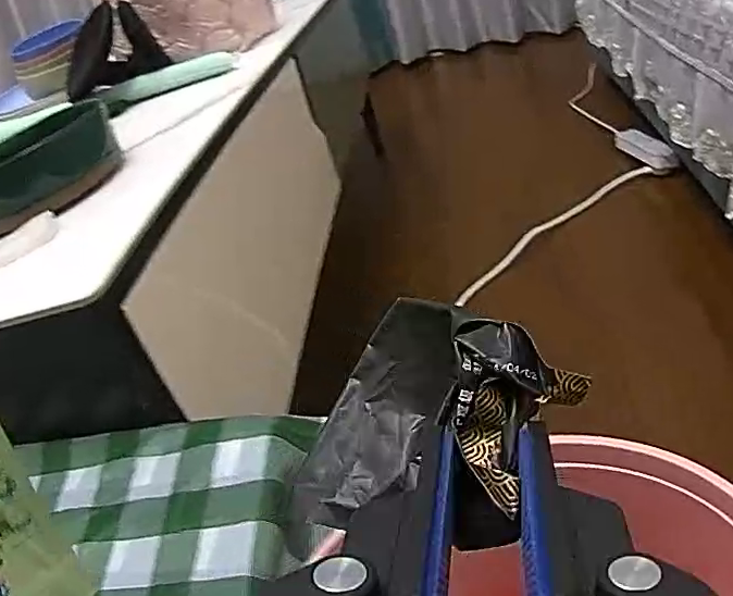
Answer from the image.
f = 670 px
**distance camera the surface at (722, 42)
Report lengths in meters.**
0.643

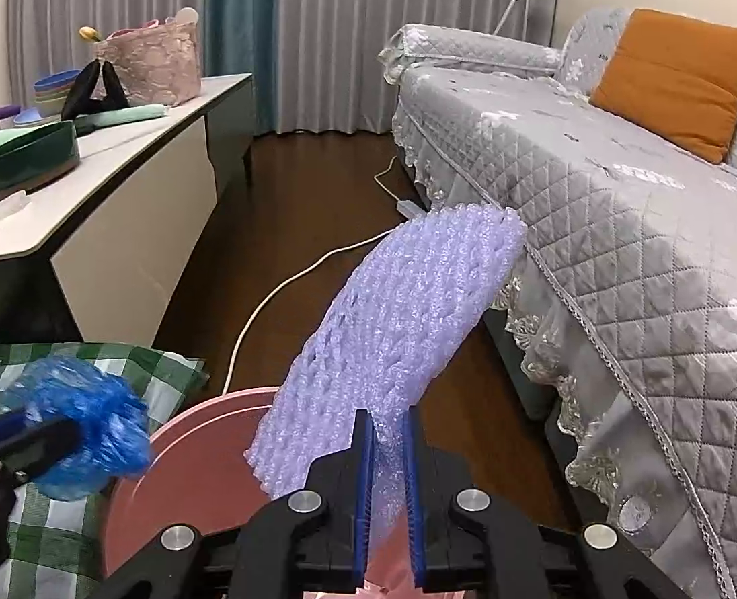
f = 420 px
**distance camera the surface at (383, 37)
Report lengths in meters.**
1.747

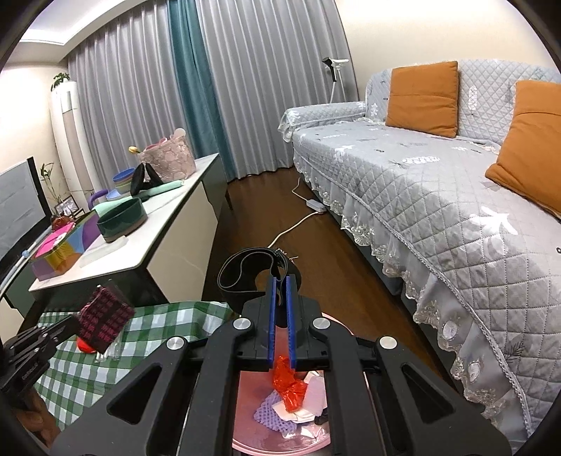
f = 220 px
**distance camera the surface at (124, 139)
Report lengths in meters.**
1.673

